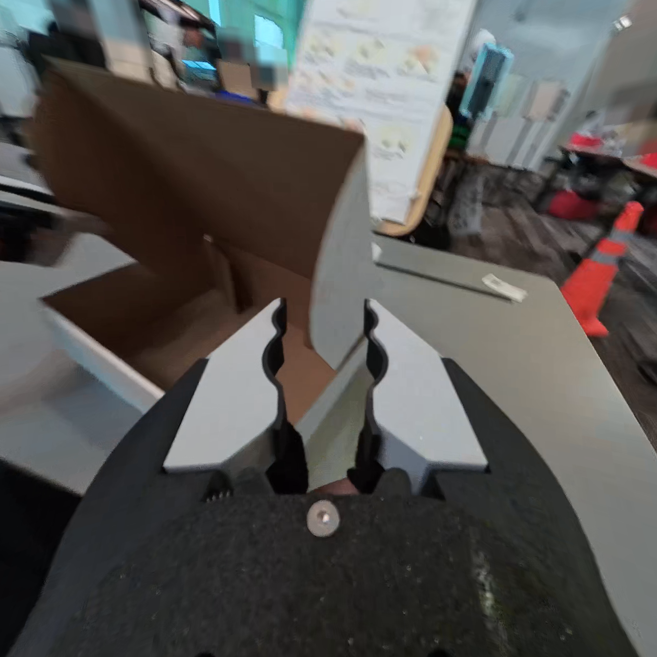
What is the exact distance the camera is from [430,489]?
0.063 meters

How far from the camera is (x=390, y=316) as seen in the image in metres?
0.116

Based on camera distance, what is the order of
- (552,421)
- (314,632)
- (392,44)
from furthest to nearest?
(392,44)
(552,421)
(314,632)

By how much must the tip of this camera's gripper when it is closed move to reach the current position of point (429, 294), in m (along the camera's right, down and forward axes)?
(0.218, -0.058, 0.439)

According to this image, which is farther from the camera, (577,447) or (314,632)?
(577,447)

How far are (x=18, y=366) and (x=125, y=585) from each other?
469 millimetres

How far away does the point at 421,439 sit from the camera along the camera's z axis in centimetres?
6.7

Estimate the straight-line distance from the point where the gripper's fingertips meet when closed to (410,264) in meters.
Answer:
0.583

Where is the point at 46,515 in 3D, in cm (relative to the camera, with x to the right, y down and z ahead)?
(-30.2, 20.0, 29.5)

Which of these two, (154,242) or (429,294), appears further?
(429,294)

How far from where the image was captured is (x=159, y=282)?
40.9 cm

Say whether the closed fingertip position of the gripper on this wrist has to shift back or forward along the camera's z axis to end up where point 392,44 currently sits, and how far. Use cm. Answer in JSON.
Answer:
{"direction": "forward", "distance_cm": 33.0}

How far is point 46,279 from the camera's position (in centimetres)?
47.2

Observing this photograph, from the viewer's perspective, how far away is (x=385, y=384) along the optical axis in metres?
0.083

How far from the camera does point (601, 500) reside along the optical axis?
1.022ft

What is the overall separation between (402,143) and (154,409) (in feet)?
1.904

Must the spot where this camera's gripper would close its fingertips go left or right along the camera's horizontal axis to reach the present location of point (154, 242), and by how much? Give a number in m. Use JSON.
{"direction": "left", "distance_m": 0.228}

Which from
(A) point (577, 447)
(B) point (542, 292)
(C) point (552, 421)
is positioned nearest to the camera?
(A) point (577, 447)

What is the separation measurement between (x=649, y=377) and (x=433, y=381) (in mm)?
2129

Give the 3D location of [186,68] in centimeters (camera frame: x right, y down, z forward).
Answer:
(-207.9, -380.4, 404.0)

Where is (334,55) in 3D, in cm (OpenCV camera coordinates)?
(1.0, -49.4, 50.0)

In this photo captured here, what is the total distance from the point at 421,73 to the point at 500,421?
2.066 ft

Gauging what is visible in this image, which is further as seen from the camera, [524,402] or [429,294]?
[429,294]

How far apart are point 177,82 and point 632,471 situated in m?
2.411

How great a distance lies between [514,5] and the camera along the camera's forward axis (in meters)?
4.172

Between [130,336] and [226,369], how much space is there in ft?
1.318

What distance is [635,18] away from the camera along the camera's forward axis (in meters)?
4.211
